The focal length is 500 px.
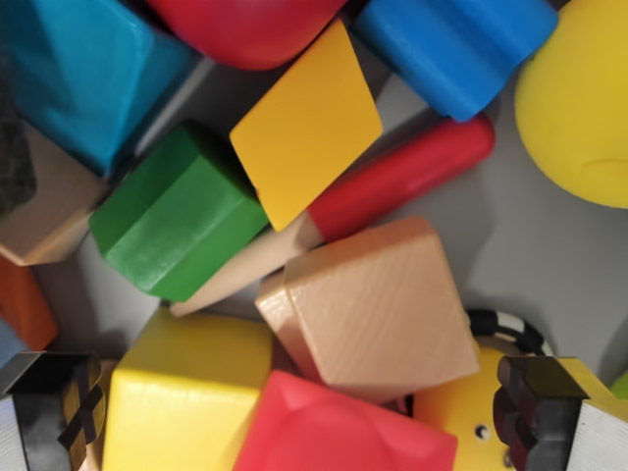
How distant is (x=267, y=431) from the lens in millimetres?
139

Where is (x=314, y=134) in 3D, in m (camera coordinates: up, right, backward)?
(0.027, -0.002, -0.129)

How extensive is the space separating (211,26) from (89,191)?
0.238 feet

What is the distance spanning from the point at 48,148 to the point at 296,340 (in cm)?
9.5

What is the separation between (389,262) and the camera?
0.14 metres

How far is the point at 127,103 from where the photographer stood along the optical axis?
0.12m

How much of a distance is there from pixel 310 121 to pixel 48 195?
7.4 cm

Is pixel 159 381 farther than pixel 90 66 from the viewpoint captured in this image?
Yes

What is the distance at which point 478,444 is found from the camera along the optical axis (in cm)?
15.9

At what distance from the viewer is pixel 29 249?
126mm

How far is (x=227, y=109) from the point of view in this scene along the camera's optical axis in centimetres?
16.3

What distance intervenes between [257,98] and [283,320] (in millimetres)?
73

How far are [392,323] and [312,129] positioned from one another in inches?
2.30

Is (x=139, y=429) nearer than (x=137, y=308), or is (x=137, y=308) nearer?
(x=139, y=429)

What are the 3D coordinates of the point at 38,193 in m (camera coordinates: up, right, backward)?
(0.011, -0.075, -0.132)

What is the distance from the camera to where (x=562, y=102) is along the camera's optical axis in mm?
124

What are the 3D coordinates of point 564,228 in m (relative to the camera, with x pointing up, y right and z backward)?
(0.003, 0.086, -0.178)

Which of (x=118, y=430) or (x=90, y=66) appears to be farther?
(x=118, y=430)

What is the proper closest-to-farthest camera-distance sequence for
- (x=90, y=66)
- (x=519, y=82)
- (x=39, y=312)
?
(x=90, y=66) → (x=519, y=82) → (x=39, y=312)

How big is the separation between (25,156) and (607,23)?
13.6 cm

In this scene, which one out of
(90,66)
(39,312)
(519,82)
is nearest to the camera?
(90,66)

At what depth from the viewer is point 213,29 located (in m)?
0.10

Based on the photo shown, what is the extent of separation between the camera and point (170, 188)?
0.441ft
